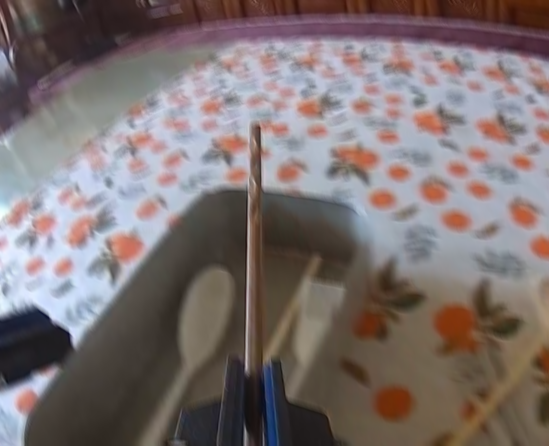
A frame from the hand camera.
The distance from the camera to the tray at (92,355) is 21 centimetres.
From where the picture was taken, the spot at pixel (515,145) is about 35 centimetres away.
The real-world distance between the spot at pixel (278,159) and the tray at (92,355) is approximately 26 centimetres.
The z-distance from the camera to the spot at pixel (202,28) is 150 centimetres.
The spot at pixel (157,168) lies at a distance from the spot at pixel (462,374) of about 36 centimetres.
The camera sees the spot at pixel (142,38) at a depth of 164 centimetres.
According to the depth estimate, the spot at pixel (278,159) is 41 centimetres from the camera.
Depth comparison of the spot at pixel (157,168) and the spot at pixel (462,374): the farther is the spot at pixel (157,168).
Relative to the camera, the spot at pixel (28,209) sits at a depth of 45 centimetres.
